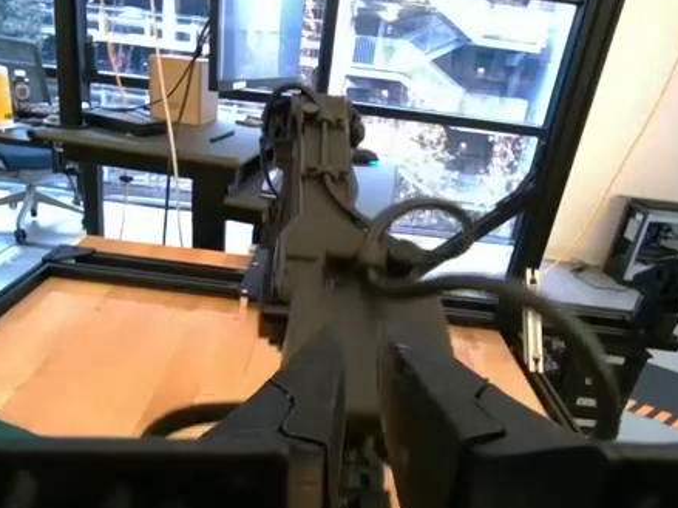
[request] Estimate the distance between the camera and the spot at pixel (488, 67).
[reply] 10.7 ft.
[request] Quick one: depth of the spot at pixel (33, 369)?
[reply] 1.8 ft.
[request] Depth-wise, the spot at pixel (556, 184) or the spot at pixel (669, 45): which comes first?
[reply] The spot at pixel (556, 184).
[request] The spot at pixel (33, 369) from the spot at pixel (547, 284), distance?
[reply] 9.9 ft.
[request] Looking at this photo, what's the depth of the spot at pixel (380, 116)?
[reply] 10.9 ft.
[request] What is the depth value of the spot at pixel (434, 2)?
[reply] 10.2 ft.
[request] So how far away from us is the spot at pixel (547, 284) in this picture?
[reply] 10.2 ft.
